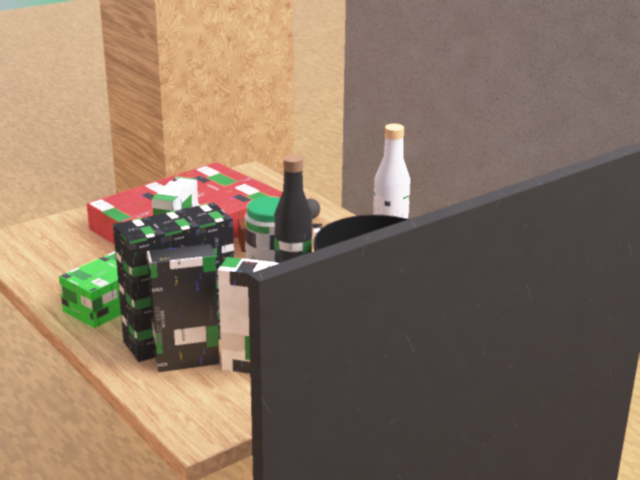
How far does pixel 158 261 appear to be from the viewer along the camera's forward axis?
1371 mm

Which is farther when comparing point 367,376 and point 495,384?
point 495,384

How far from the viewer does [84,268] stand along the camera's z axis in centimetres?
158.8

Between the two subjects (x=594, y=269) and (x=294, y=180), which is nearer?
(x=594, y=269)

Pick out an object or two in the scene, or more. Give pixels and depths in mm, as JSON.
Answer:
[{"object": "bottle", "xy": [292, 214], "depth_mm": 1574}]

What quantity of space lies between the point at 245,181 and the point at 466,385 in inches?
32.06

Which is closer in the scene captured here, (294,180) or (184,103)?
(294,180)

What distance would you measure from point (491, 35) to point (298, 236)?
1.880ft

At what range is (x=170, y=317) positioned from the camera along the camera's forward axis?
141.1 centimetres

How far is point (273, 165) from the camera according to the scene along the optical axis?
322.0 cm

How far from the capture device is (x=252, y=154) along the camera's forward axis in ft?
10.345

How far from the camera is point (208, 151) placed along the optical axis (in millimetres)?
3047

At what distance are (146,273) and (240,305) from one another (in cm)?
14.0

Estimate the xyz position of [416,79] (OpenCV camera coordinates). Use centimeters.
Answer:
(19.5, -32.4, 205.5)

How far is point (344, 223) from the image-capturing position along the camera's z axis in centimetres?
164.4

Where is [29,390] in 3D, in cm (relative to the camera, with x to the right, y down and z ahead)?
(-71.0, 36.8, 249.1)

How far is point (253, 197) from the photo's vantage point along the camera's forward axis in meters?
1.863

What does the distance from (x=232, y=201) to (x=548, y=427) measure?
2.398ft
